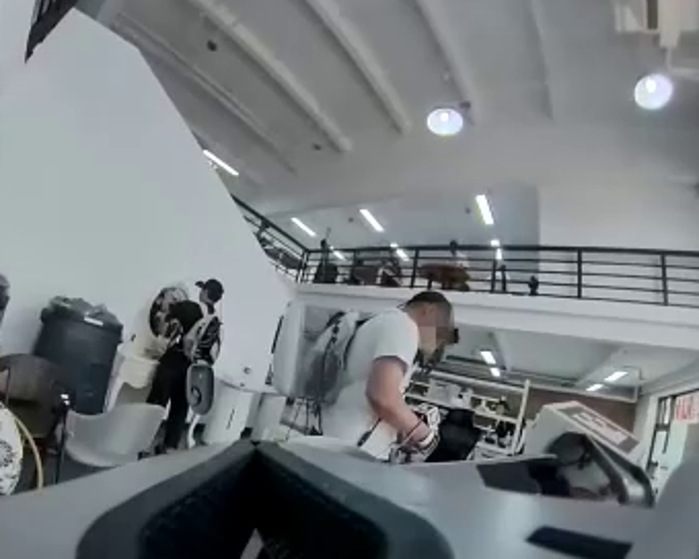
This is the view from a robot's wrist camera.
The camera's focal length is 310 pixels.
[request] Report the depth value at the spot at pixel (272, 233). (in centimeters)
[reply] 634.3 cm
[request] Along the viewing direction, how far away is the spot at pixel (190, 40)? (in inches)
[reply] 171.8 in
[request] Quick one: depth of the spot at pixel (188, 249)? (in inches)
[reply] 112.6 in
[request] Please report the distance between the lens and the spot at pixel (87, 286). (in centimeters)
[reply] 194.0 cm
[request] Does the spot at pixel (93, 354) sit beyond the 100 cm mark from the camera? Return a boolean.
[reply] true
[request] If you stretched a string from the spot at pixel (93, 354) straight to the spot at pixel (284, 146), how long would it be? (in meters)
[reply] 6.784 m
